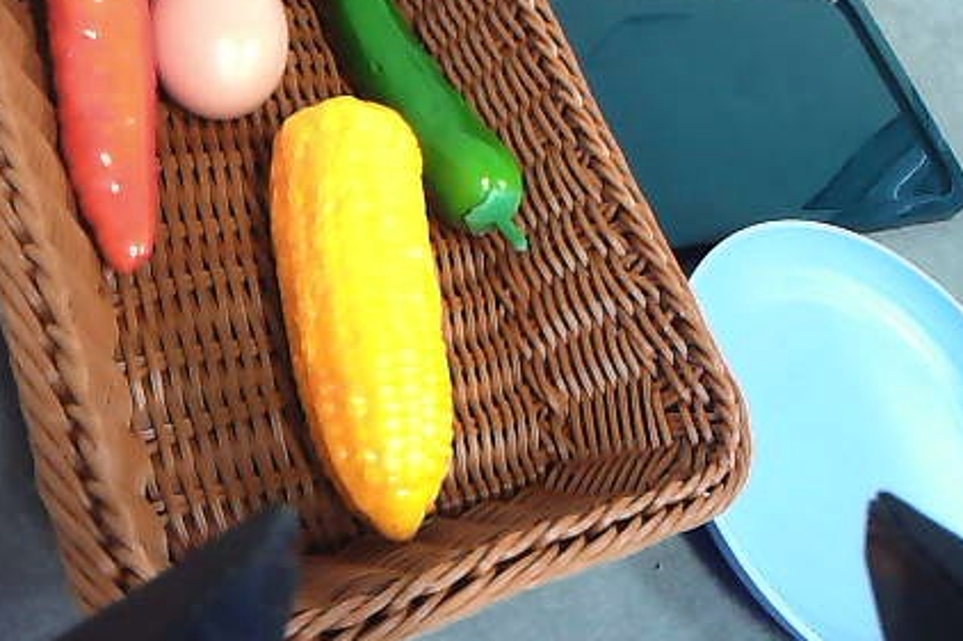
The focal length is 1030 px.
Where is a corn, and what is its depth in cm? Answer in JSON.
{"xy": [348, 201], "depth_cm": 30.6}
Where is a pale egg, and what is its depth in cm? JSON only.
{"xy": [220, 30], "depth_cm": 32.6}
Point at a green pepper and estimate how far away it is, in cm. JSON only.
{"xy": [468, 167], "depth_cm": 34.9}
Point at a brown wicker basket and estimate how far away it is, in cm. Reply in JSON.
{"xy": [601, 418], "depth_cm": 34.9}
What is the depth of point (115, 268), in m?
0.299
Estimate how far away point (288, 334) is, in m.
0.304
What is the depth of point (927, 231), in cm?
54.7
